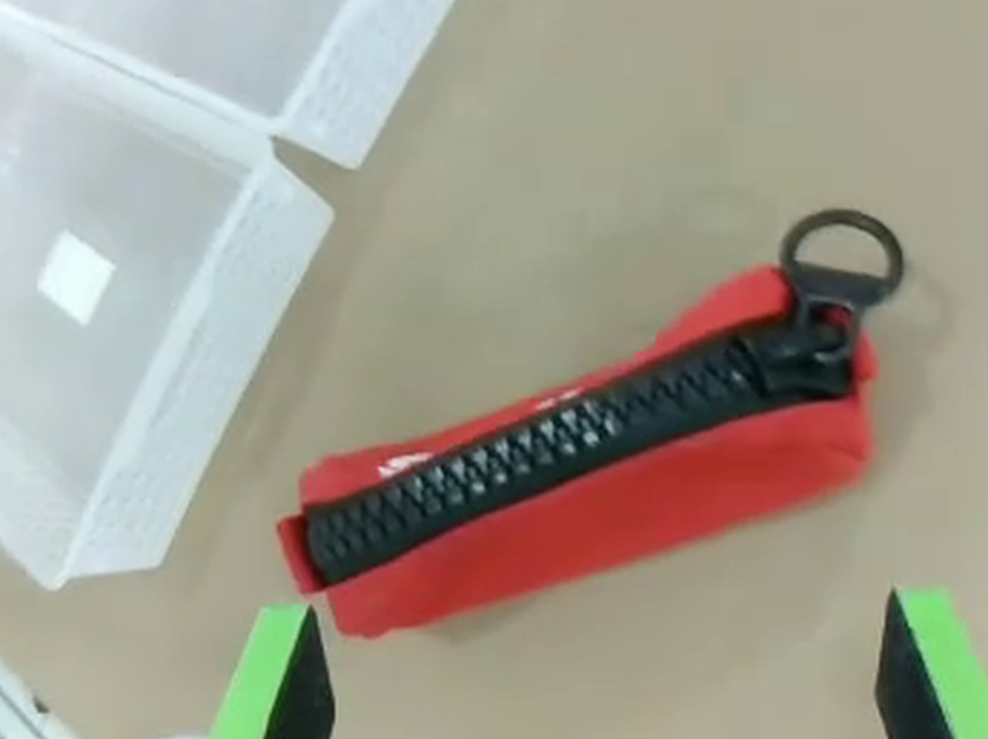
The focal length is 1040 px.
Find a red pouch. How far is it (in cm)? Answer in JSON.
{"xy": [731, 422], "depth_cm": 30.7}
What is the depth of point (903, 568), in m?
0.368
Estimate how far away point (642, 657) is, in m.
0.390
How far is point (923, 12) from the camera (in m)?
0.414
